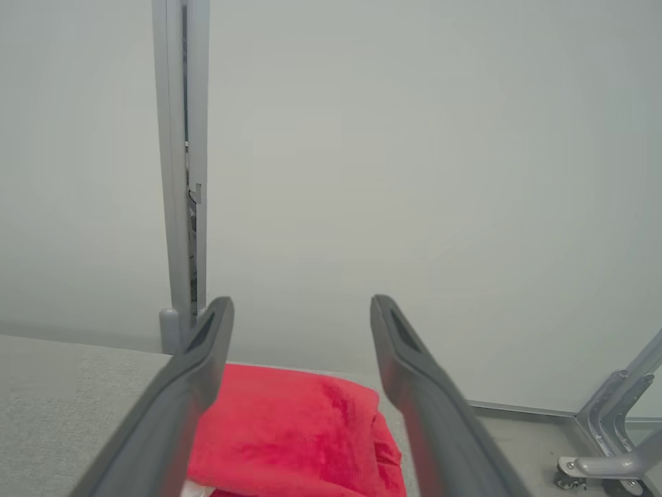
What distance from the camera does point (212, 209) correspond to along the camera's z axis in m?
0.56

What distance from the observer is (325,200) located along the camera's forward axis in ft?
1.84

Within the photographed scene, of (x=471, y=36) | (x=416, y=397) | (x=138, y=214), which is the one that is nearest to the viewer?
(x=416, y=397)

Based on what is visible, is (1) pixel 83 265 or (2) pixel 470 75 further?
(1) pixel 83 265

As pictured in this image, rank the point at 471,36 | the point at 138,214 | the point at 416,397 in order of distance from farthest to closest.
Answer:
1. the point at 138,214
2. the point at 471,36
3. the point at 416,397

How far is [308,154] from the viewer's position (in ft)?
1.74

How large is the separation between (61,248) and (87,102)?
10.46 inches

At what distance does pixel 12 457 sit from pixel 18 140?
48.6cm

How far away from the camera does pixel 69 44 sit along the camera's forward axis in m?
0.45

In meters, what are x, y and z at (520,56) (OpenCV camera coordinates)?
(0.246, -0.249, 0.481)

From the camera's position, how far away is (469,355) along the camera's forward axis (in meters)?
0.70

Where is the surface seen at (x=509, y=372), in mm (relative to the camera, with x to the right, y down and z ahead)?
(367, 257, 715)

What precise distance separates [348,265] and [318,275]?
0.06 m

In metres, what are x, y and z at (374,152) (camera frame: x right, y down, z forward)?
(0.063, -0.143, 0.532)

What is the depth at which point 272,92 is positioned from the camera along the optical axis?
49.7cm

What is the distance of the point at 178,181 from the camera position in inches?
21.16

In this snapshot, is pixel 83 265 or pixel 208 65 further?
pixel 83 265

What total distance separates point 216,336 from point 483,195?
54.8 cm

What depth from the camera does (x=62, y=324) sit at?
2.078 ft

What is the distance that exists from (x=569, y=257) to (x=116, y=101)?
0.76 meters

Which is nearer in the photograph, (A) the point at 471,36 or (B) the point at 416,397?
(B) the point at 416,397

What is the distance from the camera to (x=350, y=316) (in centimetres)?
65.4

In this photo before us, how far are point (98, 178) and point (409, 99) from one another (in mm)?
496
